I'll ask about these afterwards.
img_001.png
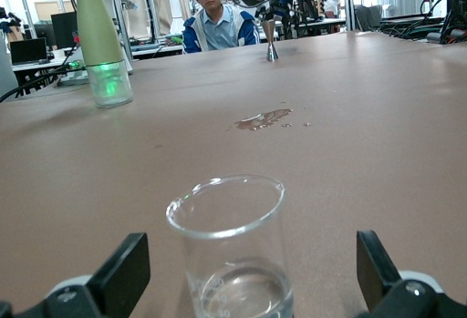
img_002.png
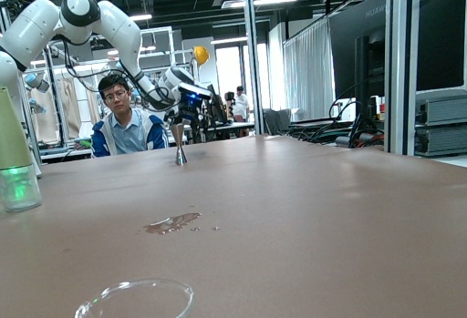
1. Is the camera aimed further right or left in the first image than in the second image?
Left.
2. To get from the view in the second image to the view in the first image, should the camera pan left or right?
Left.
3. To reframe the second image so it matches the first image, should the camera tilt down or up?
Down.
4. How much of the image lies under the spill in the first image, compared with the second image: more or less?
More.
